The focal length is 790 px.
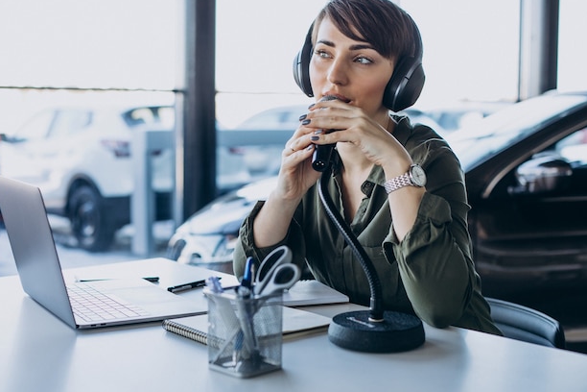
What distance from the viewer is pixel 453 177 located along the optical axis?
1662 mm

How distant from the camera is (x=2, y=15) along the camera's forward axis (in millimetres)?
3915

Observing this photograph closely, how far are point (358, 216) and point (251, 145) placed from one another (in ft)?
11.7

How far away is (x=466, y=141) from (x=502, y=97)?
268 cm

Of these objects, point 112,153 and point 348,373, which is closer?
point 348,373

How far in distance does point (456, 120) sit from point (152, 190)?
7.61 feet

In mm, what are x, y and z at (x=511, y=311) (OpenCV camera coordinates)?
(465, 246, 1681)

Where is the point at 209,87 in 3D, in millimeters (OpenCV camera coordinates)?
(-470, -604, 4408)

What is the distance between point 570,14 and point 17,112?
3.99m

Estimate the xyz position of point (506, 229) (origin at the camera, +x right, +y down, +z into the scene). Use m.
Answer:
(0.81, 0.13, 2.98)

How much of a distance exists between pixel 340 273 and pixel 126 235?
3.28 meters

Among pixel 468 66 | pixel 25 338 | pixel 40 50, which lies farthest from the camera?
pixel 468 66

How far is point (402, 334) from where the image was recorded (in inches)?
49.5

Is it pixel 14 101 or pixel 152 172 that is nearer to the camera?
pixel 14 101

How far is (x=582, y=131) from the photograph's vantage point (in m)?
3.35

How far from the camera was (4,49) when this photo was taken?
3919 millimetres

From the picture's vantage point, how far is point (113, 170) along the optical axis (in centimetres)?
474

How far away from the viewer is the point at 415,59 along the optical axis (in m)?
1.75

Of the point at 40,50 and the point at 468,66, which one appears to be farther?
the point at 468,66

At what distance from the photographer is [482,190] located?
297cm

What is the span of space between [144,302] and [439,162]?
680mm

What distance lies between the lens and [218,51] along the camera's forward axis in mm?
4463

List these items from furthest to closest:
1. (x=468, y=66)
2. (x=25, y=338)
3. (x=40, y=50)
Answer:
(x=468, y=66), (x=40, y=50), (x=25, y=338)
